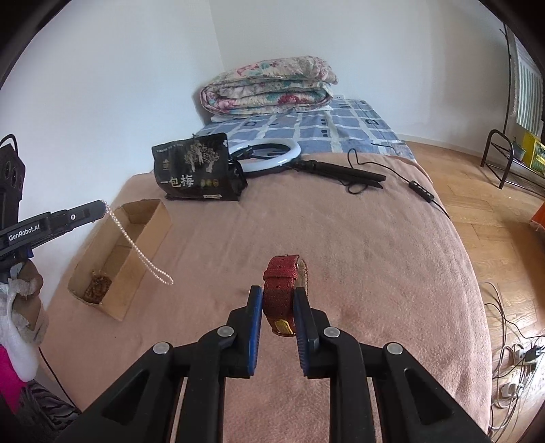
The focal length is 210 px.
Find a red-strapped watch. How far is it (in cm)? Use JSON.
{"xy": [284, 274], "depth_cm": 11.9}
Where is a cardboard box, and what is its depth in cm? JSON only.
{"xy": [110, 256], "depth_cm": 38.8}
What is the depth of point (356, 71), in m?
1.05
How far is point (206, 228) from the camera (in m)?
0.40
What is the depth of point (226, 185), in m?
0.42
